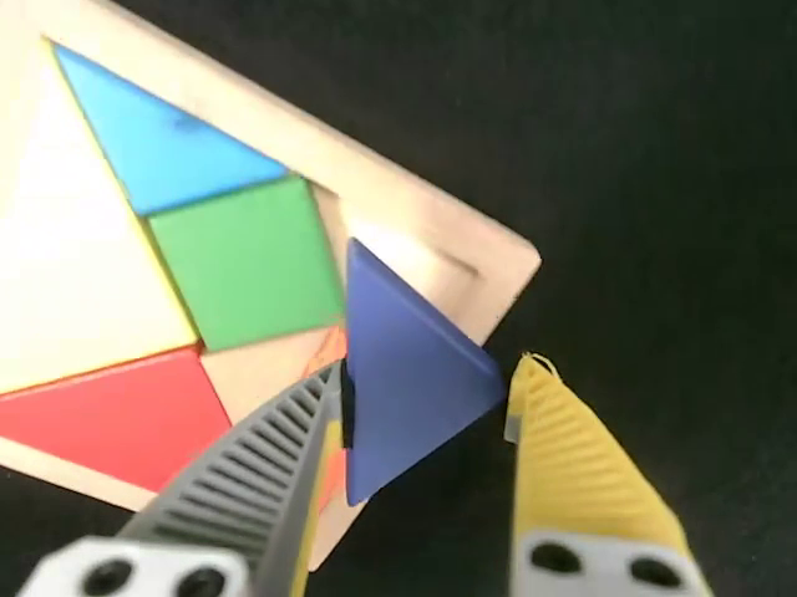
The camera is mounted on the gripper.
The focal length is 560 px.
The real-world width of the green square is close to 3.6 centimeters.
Straight-line distance, the light blue triangle at (156, 138) to the dark blue triangle at (405, 366): 7.1 centimeters.
